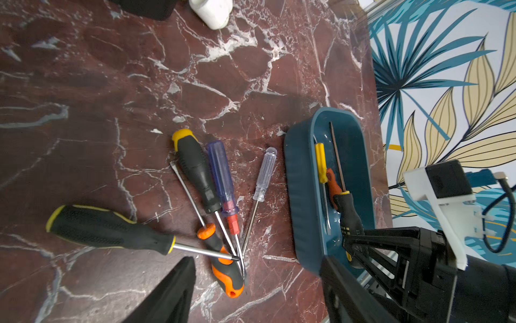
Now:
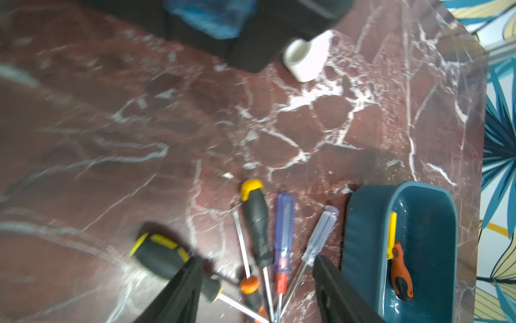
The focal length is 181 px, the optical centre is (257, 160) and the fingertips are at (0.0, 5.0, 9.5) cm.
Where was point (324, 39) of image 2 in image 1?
out of view
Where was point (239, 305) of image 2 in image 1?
[199, 249]
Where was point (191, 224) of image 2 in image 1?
[124, 188]
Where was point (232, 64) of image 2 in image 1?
[130, 8]
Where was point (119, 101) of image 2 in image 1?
out of view
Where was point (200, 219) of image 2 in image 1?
[135, 181]
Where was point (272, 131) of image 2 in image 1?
[195, 83]
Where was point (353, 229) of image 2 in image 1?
[289, 161]
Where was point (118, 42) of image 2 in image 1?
out of view
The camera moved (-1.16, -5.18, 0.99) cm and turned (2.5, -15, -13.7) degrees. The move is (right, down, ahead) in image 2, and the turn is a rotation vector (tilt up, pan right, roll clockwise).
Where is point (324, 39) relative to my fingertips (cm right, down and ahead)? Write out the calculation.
Match in image 1: out of view, so can't triangulate
Depth by eye ~ 20.3 cm
Right of the camera ~ 7.5 cm
Down from the camera ~ -12.8 cm
Offset = (right, down, depth) - fingertips = (7.5, -12.8, 20.3) - (0.0, 5.0, 9.5) = (7.5, -17.8, 10.8) cm
Between the fingers? no
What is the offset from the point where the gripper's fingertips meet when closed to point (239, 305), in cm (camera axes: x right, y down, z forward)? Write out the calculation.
Match in image 1: (199, 249)
Lens distortion: small
With the camera's turn undone = (199, 249) rotated by (-2.5, 15, 13.7) degrees = (228, 243)
Disparity in y = 243 - 305 = -62 px
Pixels from centre = 243 - 160 = 83 px
Depth = (focal length * move down - pixels from centre * move ahead) / disparity = (181 * (-5.18) - 83 * 0.99) / (-62) = (-937.58 - 82.17) / (-62) = -1019.75 / (-62) = 16.4 cm
Right of the camera ~ -1.7 cm
Down from the camera ~ 12.3 cm
Offset = (right, down, depth) - fingertips = (-1.7, 12.3, 16.4) - (0.0, 5.0, 9.5) = (-1.7, 7.3, 6.9) cm
Between the fingers? no
